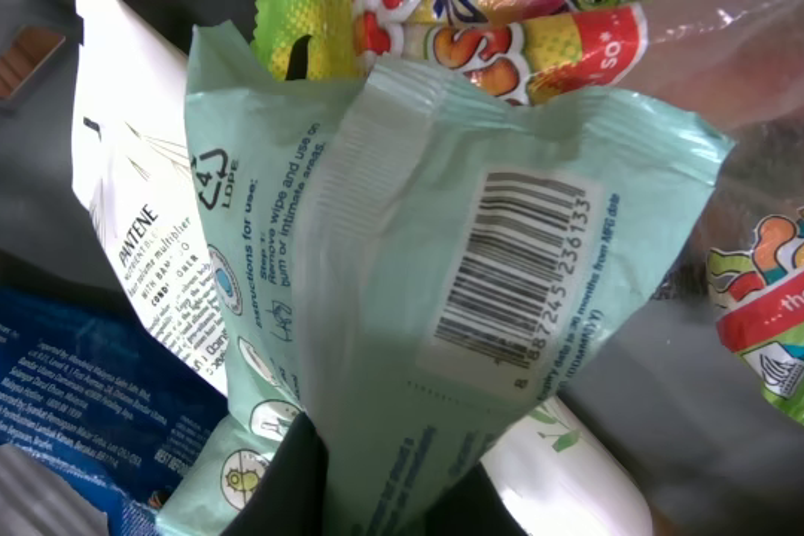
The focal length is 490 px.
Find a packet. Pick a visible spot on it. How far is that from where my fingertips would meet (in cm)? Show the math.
Where the fingertips would meet: at (364, 441), depth ≈ 9.5 cm
Packet: at (498, 216), depth ≈ 6.1 cm
Ahead = object depth − fingertip depth = 6.1 − 9.5 = -3.4 cm
Right of the fingertips ≈ 1.7 cm
Down from the fingertips ≈ -4.0 cm
Total distance = √(ahead² + right² + down²) = √((-3.4)² + 1.7² + (-4.0)²) = 5.5 cm
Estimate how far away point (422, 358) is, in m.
0.062
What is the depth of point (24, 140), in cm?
14.4
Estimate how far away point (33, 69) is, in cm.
12.6
